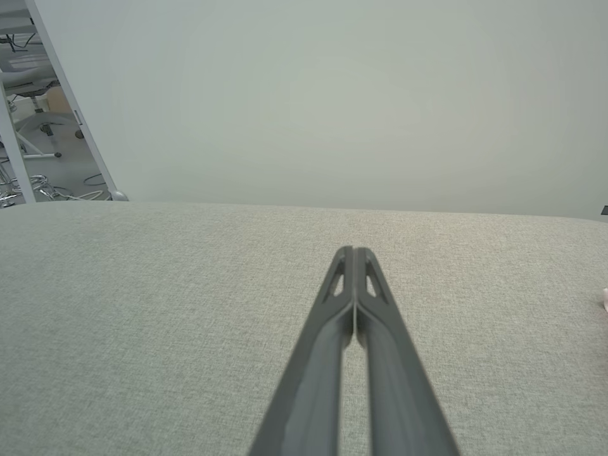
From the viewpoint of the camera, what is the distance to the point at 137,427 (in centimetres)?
21.8

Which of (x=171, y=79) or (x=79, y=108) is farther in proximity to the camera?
(x=79, y=108)

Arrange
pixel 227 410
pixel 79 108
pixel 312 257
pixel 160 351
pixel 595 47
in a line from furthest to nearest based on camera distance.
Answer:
pixel 79 108 > pixel 595 47 > pixel 312 257 > pixel 160 351 > pixel 227 410

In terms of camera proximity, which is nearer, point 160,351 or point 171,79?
point 160,351

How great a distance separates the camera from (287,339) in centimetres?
25.8

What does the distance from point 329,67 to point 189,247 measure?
391 millimetres

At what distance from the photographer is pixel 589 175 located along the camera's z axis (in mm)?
495

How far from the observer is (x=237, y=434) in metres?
0.205

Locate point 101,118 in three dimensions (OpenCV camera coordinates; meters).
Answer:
(-0.478, -0.259, 0.786)

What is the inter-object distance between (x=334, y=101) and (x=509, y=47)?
0.982ft

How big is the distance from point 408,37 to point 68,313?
0.575 meters

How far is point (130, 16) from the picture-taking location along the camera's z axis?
24.43 inches

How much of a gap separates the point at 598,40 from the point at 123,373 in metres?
0.705

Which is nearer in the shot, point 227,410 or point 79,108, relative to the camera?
point 227,410

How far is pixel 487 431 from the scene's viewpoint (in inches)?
7.17

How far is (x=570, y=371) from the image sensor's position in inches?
8.01

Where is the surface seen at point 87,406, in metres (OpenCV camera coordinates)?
(-0.153, 0.127, 0.235)

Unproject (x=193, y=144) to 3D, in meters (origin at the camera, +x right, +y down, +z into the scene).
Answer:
(-0.248, -0.189, 0.739)

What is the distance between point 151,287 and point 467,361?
301mm

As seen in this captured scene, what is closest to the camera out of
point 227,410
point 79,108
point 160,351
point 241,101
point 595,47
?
point 227,410

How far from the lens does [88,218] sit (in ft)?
1.633

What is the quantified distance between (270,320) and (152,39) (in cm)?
62.7

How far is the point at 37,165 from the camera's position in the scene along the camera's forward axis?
6.935 feet
